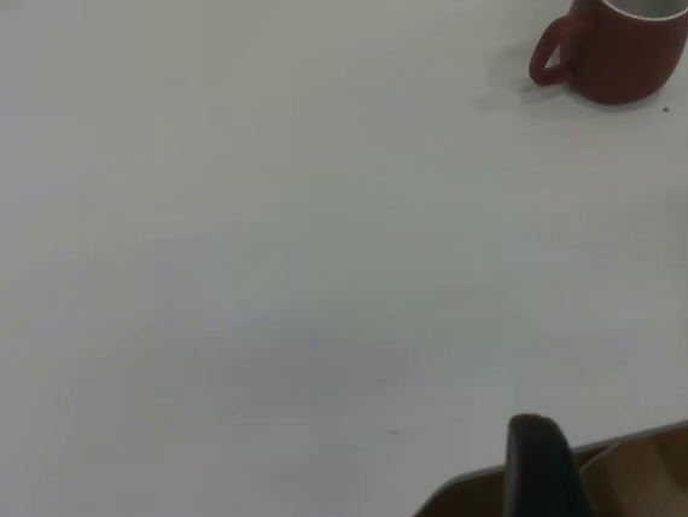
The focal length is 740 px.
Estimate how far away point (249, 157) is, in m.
0.55
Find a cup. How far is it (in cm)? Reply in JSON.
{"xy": [621, 47], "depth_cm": 53.3}
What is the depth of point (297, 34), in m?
0.61
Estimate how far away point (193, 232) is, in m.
0.52
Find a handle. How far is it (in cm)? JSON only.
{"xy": [570, 27], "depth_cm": 53.2}
